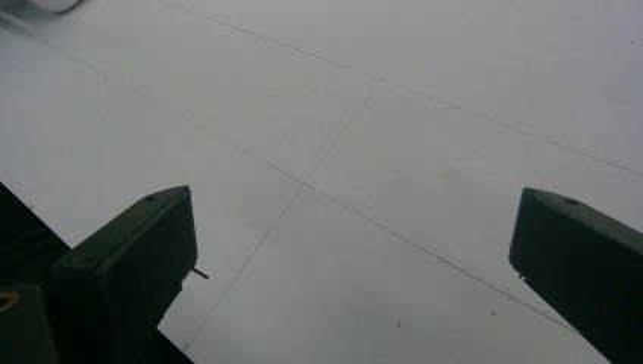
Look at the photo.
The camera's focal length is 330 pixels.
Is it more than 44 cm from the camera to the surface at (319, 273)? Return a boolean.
false
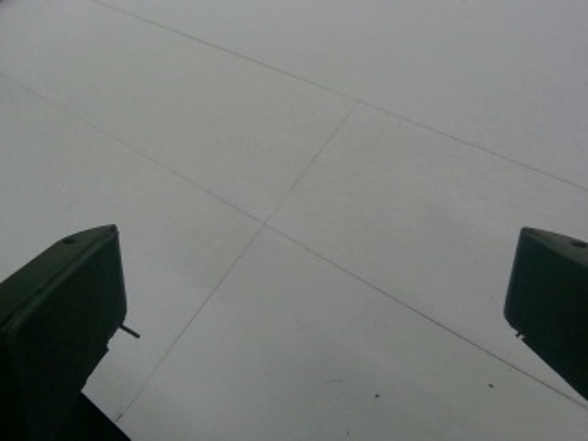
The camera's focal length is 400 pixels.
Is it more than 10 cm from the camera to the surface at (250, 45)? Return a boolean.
true
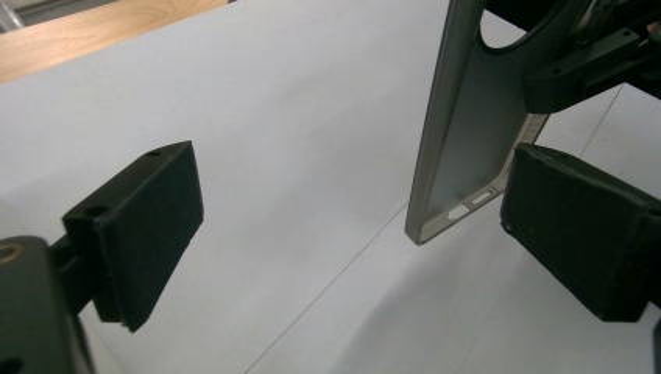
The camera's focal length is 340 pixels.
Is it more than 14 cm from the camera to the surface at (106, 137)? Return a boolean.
true
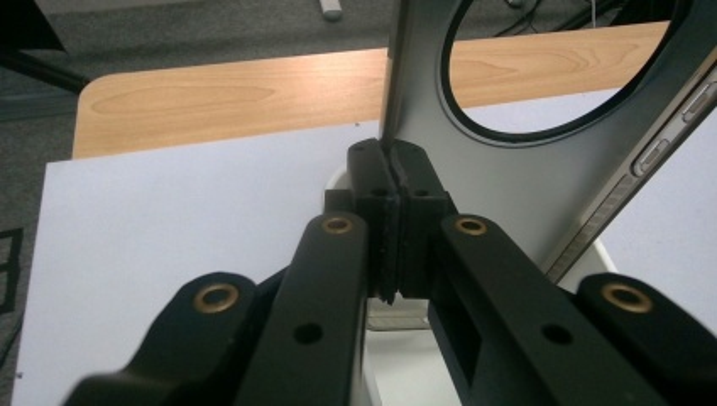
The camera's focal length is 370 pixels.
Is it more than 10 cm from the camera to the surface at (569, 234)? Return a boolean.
true
